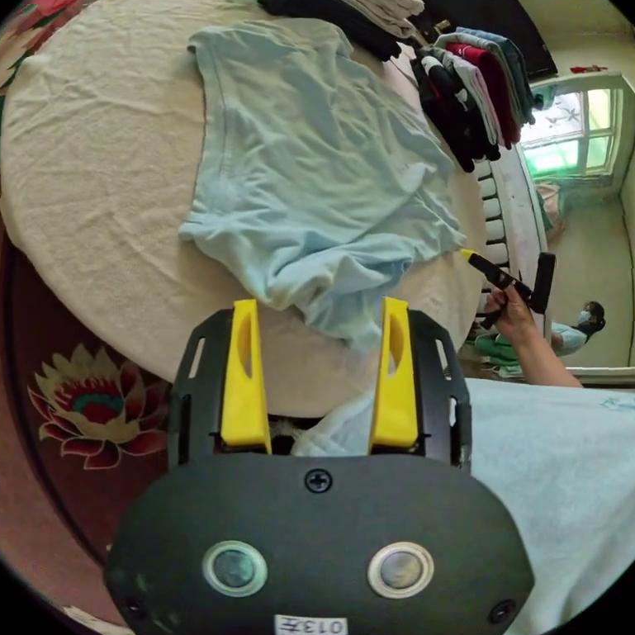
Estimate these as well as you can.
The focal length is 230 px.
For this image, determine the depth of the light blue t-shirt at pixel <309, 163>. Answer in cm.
Approx. 21.2 cm.
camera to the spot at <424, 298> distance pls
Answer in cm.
Approx. 35.6 cm.
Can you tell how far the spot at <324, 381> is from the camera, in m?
Approx. 0.239 m.
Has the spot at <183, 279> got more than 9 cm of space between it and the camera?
Yep.
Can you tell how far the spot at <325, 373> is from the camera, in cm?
Approx. 24.0 cm.
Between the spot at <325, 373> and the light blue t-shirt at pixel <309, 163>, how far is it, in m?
Approx. 0.223 m.
